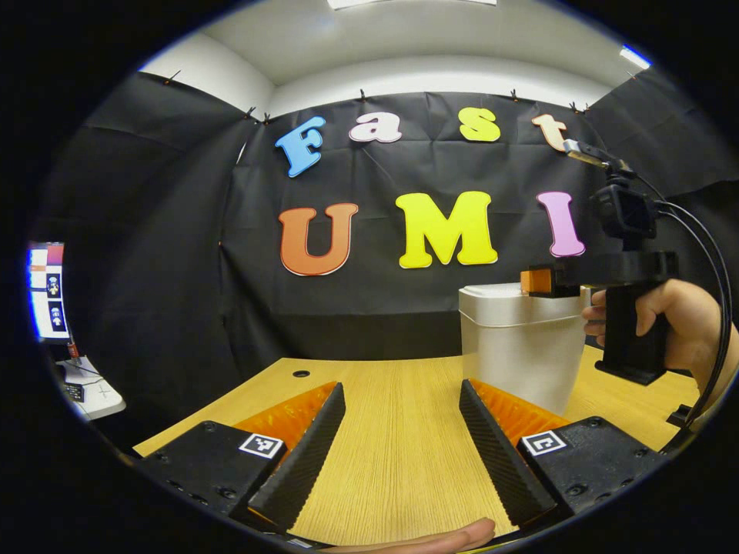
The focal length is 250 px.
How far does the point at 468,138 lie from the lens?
0.824 meters

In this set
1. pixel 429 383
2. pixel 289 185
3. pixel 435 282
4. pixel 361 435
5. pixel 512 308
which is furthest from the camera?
pixel 289 185

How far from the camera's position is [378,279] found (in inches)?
31.62

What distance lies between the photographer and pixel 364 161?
0.868 m

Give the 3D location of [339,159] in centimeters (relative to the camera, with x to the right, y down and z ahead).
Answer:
(-13.3, -52.7, 87.4)

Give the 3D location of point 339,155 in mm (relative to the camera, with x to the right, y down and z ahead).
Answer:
(-138, -549, 875)

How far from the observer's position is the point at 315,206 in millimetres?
865

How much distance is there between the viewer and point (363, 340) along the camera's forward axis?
0.784 m

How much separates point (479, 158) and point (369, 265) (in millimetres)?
659

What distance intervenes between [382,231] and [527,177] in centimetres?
64.8

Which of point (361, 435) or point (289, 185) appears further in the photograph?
point (289, 185)

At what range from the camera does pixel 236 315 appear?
0.828m

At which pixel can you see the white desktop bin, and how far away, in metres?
(519, 350), 0.264 metres

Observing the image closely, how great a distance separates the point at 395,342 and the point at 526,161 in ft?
3.207

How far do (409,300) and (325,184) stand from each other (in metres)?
0.579

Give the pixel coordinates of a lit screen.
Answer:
[46, 292]

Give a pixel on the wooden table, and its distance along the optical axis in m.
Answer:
[392,446], 0.313 m

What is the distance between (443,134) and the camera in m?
0.842

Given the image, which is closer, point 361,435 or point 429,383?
point 361,435

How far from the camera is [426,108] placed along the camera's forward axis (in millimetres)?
860
